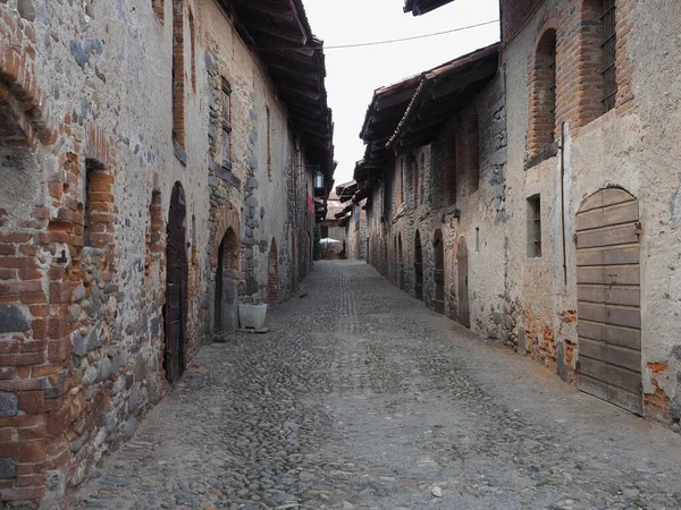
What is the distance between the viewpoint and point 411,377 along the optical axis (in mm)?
6492

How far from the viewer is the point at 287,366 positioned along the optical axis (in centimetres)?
704

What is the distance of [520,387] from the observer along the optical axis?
6035 mm

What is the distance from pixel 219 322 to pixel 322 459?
5.82 m

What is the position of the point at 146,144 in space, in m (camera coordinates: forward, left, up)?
(4.83, 1.64, 0.94)

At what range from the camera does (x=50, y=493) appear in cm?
290

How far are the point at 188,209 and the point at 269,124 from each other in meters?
6.48

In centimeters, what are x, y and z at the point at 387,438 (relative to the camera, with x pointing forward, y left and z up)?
(446, -37, -143)

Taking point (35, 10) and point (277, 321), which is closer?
point (35, 10)

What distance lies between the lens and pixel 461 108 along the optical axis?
10703 millimetres

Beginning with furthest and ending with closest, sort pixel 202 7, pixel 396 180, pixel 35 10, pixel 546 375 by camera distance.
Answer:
pixel 396 180
pixel 202 7
pixel 546 375
pixel 35 10

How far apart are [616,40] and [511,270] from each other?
148 inches

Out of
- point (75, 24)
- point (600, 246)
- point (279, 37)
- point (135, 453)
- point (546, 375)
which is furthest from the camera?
point (279, 37)

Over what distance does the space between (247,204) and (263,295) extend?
2.29 meters

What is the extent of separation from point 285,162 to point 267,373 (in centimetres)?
965

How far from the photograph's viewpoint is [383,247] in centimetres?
2392

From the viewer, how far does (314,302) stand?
15.0 meters

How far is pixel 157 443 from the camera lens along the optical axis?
423 centimetres

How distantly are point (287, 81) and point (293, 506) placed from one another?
11.1 metres

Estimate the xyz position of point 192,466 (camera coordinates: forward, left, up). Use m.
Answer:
(3.81, 0.99, -1.41)

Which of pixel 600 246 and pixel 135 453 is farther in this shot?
pixel 600 246

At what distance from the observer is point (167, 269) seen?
226 inches

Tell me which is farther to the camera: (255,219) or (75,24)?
(255,219)
